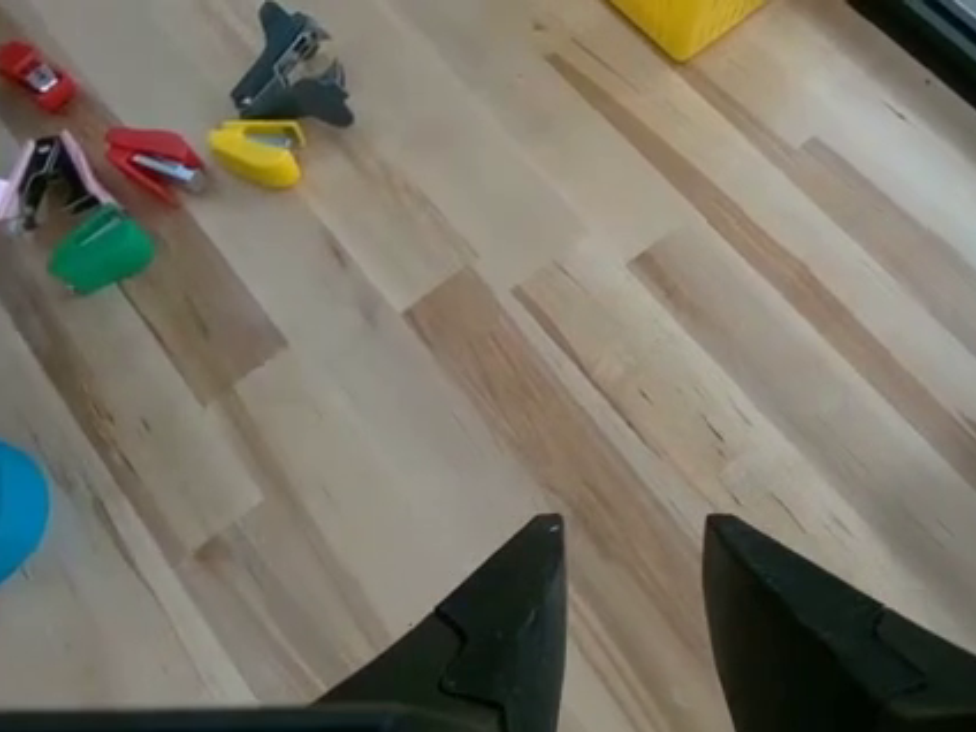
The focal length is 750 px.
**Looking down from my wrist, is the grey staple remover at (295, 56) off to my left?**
yes

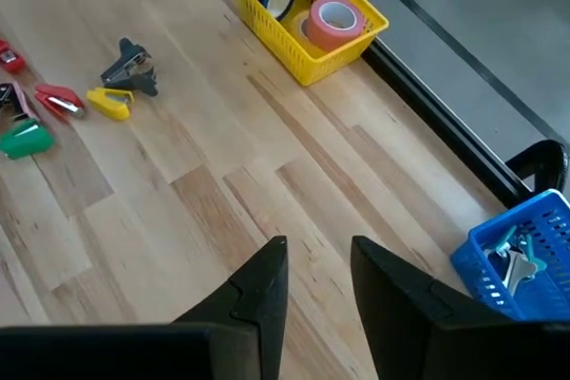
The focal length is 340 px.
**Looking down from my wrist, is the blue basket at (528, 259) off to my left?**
no

